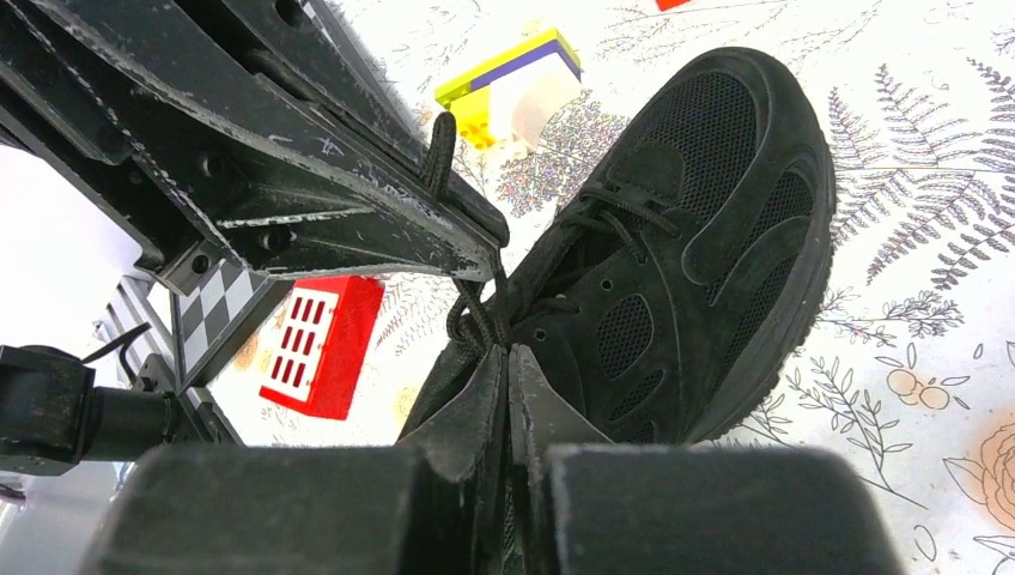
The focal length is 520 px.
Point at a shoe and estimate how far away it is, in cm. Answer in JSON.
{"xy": [664, 290], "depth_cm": 18.1}
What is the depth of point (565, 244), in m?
0.19
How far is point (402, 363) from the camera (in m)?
0.34
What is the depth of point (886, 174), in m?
0.21
